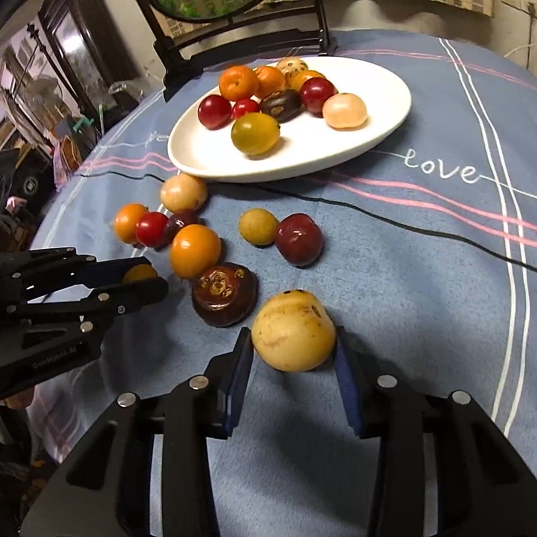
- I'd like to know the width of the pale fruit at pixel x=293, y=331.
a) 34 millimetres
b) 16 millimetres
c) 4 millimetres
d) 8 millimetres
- a) 34 millimetres
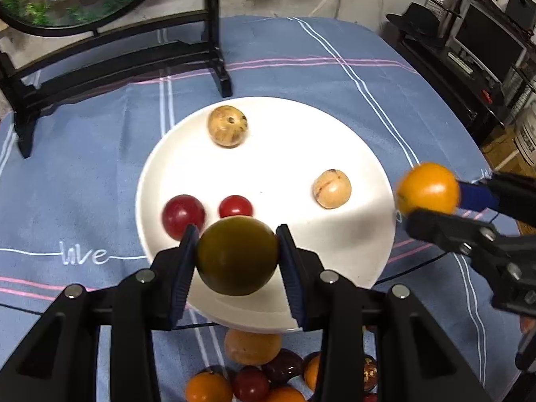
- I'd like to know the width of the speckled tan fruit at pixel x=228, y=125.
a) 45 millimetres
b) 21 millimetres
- a) 45 millimetres
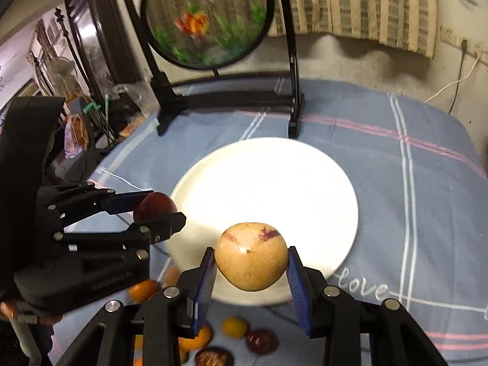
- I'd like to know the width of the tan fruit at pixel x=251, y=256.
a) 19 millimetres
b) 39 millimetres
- b) 39 millimetres
